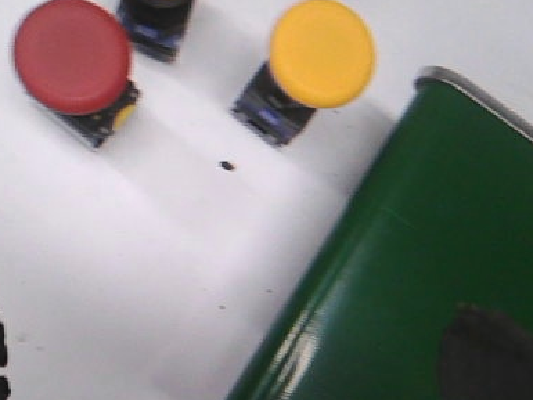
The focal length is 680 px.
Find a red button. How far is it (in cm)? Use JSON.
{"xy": [69, 46], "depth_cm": 22.2}
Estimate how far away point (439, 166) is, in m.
0.243
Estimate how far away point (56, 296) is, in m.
0.287
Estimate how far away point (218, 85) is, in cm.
30.6
